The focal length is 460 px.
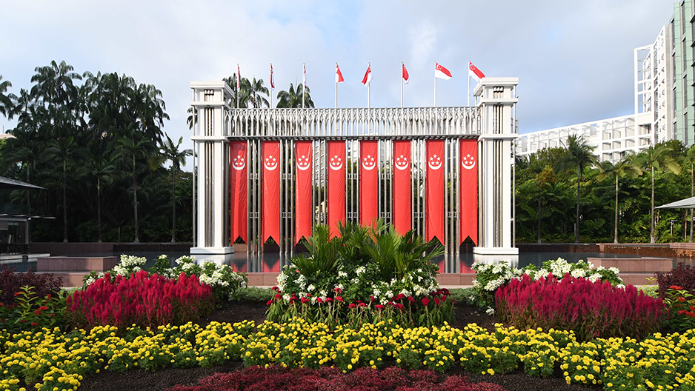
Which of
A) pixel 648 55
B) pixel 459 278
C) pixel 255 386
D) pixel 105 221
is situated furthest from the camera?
pixel 648 55

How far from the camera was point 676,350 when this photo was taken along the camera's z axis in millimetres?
4273

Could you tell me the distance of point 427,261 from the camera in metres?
5.92

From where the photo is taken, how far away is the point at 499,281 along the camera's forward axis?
6.09m

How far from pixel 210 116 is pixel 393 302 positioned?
14671 mm

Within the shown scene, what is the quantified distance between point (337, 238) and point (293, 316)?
1.27 meters

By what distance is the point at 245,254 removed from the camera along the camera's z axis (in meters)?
21.4

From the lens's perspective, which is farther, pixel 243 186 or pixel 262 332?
pixel 243 186

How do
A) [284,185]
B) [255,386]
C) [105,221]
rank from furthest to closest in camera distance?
[105,221] > [284,185] > [255,386]

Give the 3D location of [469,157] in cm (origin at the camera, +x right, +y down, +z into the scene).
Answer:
(474, -149, 1794)

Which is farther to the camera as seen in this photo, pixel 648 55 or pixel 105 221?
pixel 648 55

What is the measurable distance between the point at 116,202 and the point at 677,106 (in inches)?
1859

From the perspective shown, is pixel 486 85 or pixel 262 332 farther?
pixel 486 85

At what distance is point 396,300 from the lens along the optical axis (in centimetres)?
532

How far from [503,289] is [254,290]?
148 inches

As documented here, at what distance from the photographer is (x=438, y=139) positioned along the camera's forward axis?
18.0 metres

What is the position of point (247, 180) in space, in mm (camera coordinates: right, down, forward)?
(-3956, -603, 18297)

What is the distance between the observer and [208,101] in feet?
58.5

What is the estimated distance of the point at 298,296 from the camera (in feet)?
18.3

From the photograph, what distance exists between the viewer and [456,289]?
783 cm

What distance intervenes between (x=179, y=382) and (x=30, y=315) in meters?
2.84

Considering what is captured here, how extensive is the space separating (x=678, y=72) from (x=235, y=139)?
42.5m

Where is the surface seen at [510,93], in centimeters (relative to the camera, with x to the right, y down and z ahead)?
(611, -381, 1723)
